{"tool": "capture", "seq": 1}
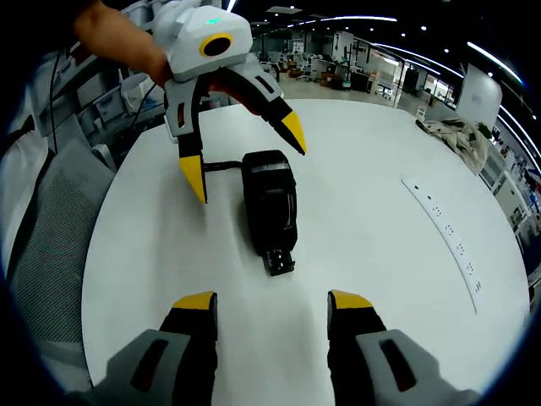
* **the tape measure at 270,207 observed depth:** 144 mm.
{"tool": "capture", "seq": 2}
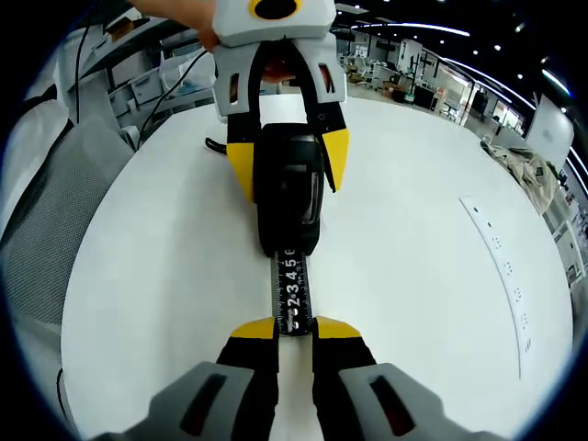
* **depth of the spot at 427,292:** 136 mm.
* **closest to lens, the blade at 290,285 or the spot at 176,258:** The blade at 290,285.
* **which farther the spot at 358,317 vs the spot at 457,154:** The spot at 457,154.
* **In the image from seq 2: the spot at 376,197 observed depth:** 205 mm.
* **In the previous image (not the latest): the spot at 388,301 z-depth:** 145 mm.
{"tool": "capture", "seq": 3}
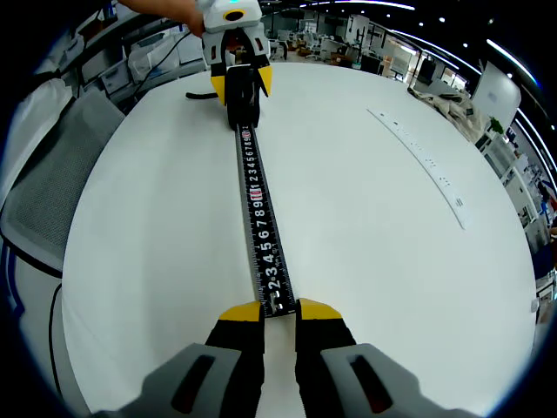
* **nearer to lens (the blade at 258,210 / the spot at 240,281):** The spot at 240,281.
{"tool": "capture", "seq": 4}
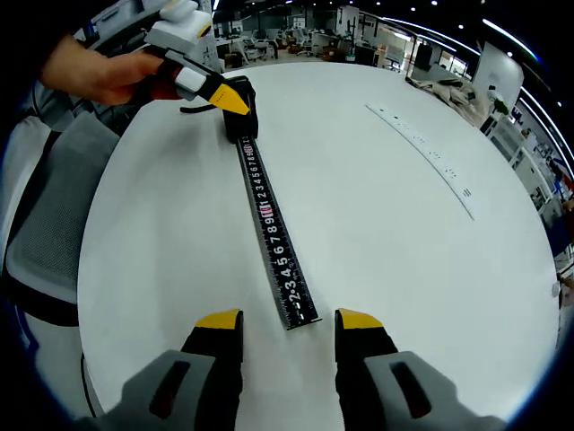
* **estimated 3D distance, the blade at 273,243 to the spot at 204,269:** 69 mm.
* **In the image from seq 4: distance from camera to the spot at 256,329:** 130 mm.
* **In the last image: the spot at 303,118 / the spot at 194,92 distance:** 179 mm.
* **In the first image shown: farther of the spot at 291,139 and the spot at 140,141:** The spot at 140,141.
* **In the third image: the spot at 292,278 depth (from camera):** 139 mm.
